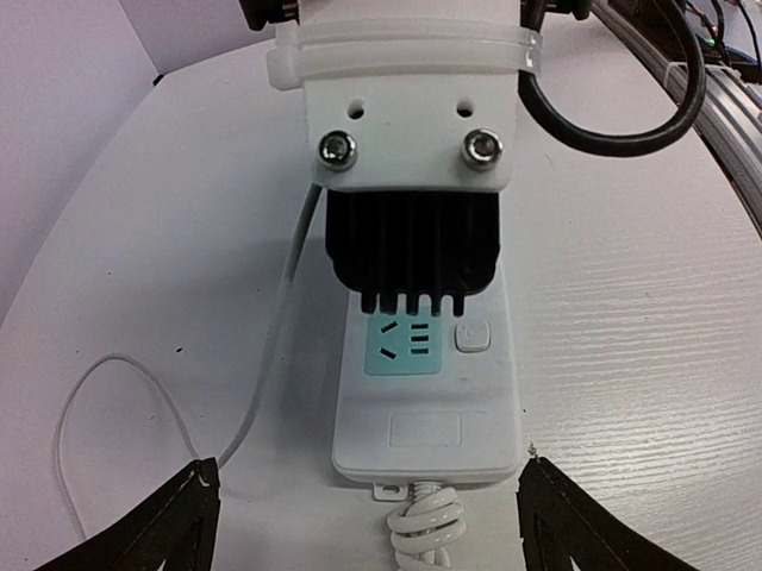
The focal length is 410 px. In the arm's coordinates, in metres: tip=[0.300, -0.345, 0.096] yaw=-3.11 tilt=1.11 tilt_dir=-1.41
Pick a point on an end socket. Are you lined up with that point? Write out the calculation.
End socket: pixel (405, 345)
Where the gripper would land if lowered straight down: (409, 507)
Offset right in the image ~ 0.001 m
Offset up in the image ~ 0.070 m
Image right, in the arm's axes = (cos(yaw), sin(yaw)) = (cos(-3.11), sin(-3.11)) = (-1.000, -0.032)
Image up, in the arm's axes = (-sin(yaw), cos(yaw)) = (0.032, -1.000)
Move = offset right * image right + offset up * image up = 0.001 * (-1.000, -0.032) + 0.070 * (0.032, -1.000) = (0.001, -0.070) m
Target = tip + move = (0.300, -0.345) + (0.001, -0.070) = (0.301, -0.415) m
Distance to move = sqrt(0.001**2 + (-0.070)**2) = 0.070 m
Lined up (within 0.02 m)? 0.070 >= 0.02, so no
